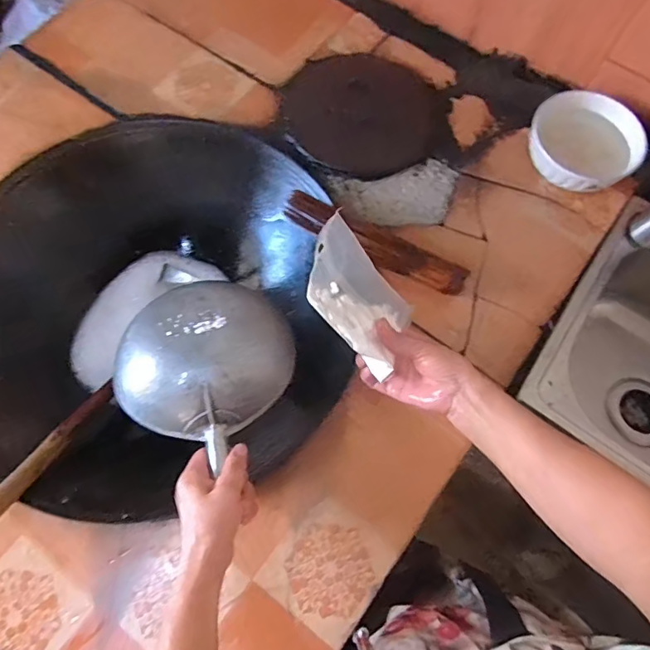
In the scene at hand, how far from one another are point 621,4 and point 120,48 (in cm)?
71.9

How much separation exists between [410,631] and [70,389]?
0.55m

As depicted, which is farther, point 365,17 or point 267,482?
point 365,17

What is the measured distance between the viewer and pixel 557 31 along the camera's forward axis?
2.265 ft

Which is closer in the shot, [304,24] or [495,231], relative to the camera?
[495,231]

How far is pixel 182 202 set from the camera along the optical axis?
718 mm

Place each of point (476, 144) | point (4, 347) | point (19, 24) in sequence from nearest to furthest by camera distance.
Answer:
point (4, 347), point (476, 144), point (19, 24)

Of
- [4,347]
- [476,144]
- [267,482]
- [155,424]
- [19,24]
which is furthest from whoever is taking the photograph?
[19,24]

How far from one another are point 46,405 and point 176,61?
56.1 centimetres

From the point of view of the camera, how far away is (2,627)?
508mm

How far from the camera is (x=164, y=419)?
0.50m

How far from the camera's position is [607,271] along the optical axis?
25.81 inches

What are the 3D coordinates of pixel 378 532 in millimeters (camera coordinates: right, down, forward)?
(62, 242, 549)

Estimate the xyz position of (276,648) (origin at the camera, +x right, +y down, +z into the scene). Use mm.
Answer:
(-52, 350, 510)

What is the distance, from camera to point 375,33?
0.77 metres

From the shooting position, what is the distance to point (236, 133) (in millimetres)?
683

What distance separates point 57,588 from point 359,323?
1.454 ft

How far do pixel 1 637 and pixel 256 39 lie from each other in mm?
880

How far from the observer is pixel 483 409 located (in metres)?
0.48

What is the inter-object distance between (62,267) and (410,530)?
0.59 metres

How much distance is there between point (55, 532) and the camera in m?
0.53

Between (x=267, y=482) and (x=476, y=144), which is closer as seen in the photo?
(x=267, y=482)

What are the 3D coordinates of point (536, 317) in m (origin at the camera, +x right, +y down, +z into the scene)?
(0.284, -0.009, 0.635)
